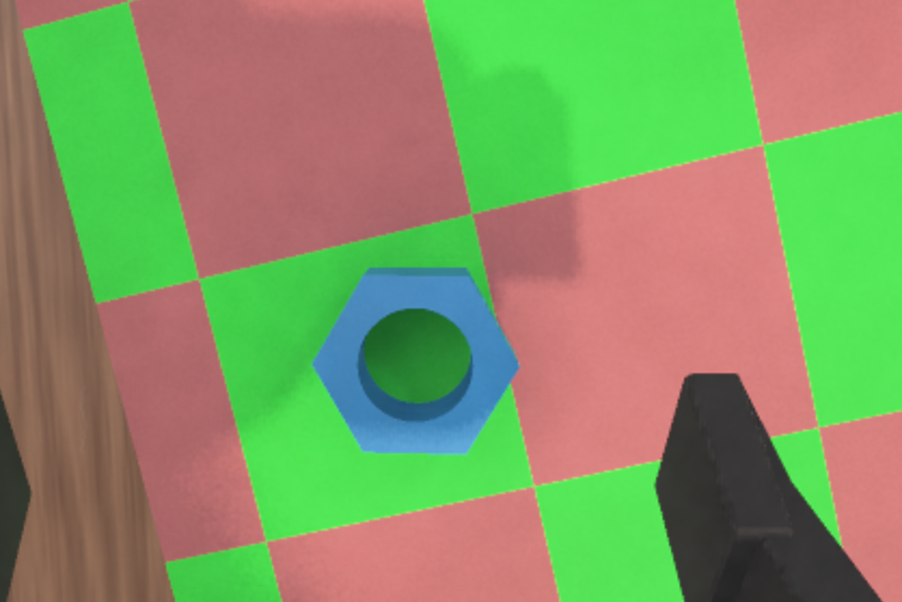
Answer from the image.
**Compared with the jaws, is the nut at (400,417) on the left or the right?**
right

**so is point (885,251) left of the tool tip or what
(Y/N)**
N

**Estimate the distance between the camera and the nut at (400,417). (in millimeters) Digits only.**
212

**Going 130 mm along the direction the fingers point: short of point (885,251) still? (Y/N)**
N

